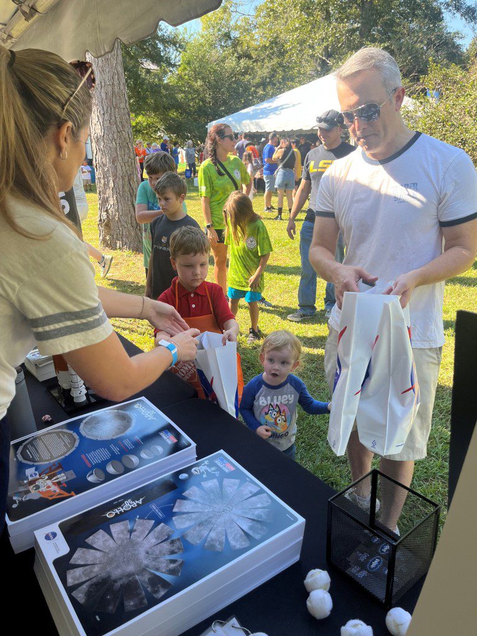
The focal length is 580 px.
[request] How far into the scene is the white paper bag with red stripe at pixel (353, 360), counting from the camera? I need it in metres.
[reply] ~1.189 m
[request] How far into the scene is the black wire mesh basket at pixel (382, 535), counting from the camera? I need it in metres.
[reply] ~0.861 m
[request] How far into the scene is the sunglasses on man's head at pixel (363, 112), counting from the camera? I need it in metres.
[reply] ~1.300 m
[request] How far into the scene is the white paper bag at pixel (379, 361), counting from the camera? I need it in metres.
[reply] ~1.192 m
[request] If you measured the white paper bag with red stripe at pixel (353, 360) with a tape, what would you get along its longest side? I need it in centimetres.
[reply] ~33.7 cm
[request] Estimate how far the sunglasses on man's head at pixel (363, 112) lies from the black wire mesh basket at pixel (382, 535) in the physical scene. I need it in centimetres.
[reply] ~89.6 cm
